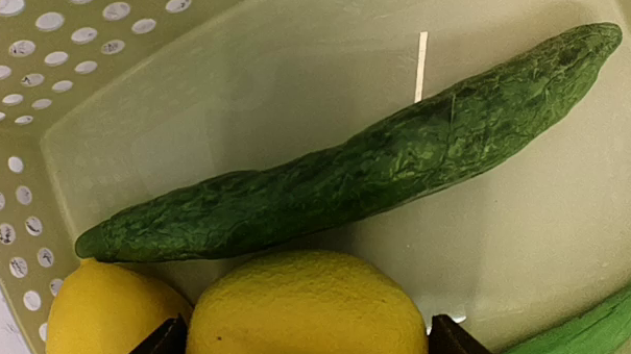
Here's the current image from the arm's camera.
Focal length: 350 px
Query: Seen from the camera, does reaching the dark green cucumber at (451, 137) from its left put the hand between the lemon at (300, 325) and the dark green cucumber?
Result: Yes
Query: If a zoomed-in crop is centered on the lemon and I want it on the dark green cucumber instead, which way do I slide the crop, left or right?
Result: Right
Query: Could the gripper sweep through the whole right half of the photo and hit the part of the pale green perforated basket at (179, 42)?
Result: No
